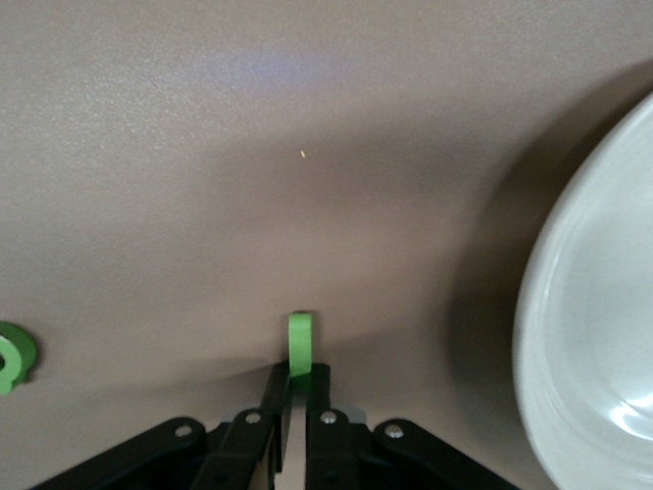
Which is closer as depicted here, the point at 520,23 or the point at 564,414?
the point at 520,23

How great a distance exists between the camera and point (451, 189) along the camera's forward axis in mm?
140

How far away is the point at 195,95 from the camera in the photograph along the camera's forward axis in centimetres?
13.0

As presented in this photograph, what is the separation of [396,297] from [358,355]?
0.029 metres

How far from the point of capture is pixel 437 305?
152 millimetres

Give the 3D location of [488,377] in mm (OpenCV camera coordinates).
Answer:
(65, 54, 161)

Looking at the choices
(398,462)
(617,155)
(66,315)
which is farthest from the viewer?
(66,315)

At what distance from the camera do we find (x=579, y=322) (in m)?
0.149

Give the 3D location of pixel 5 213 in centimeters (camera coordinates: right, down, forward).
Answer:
(-11.4, -1.2, 13.8)

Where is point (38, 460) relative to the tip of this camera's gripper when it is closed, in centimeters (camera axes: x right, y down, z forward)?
(-11.2, 3.1, 0.2)

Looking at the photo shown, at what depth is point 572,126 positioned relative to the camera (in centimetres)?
13.5

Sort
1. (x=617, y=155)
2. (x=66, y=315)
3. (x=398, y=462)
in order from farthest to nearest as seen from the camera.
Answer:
(x=66, y=315), (x=617, y=155), (x=398, y=462)

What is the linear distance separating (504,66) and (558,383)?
11.9 centimetres

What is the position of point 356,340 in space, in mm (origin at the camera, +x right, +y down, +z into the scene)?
(11, 37, 156)

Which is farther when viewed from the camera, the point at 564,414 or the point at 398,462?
the point at 564,414

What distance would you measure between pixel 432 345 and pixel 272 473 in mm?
75

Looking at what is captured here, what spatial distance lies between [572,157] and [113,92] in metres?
0.158

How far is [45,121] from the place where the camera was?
13.0 cm

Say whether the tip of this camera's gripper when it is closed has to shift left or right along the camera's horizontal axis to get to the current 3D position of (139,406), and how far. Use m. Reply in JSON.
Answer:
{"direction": "left", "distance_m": 0.067}

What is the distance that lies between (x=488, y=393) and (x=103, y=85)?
18.4 cm

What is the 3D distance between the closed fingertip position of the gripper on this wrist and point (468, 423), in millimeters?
72

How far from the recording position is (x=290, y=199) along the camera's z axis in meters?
0.140

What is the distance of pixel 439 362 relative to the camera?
0.159 metres

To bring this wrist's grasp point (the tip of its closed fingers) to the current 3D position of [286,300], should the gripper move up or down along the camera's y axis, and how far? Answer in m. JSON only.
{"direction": "up", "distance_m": 0.039}

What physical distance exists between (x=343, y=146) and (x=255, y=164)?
0.031 meters

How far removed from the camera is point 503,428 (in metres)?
0.168
